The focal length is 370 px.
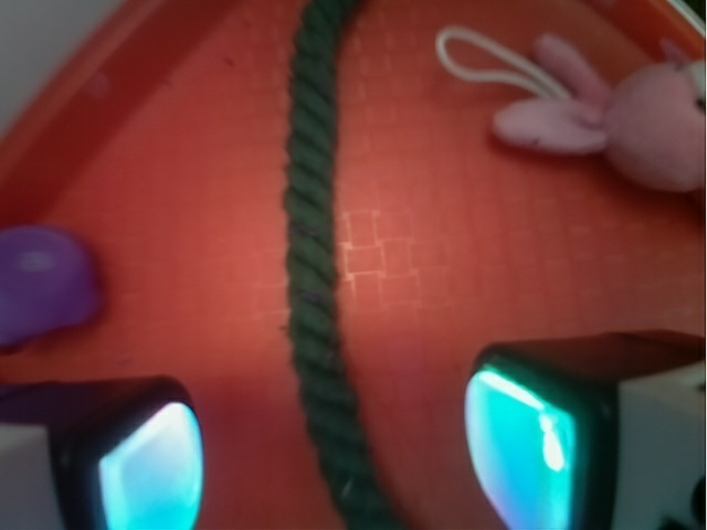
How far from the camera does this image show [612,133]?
0.254 feet

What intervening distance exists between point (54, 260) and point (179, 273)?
31 millimetres

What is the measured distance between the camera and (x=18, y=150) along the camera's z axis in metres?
0.095

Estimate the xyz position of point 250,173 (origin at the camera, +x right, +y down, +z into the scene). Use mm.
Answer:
(-24, -27, 100)

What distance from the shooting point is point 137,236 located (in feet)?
0.326

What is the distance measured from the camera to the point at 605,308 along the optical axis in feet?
0.295

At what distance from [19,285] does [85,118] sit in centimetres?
5.1

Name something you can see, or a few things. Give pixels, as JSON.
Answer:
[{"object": "cord", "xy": [315, 276]}]

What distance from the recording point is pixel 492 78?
97 millimetres

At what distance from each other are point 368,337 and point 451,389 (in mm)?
24

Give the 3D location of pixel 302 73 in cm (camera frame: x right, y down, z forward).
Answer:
(-0.9, -5.4, 9.9)

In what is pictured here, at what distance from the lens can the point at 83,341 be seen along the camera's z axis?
0.097 m

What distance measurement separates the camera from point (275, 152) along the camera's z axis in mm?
100

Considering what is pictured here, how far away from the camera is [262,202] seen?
0.323ft

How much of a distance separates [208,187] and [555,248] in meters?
0.094
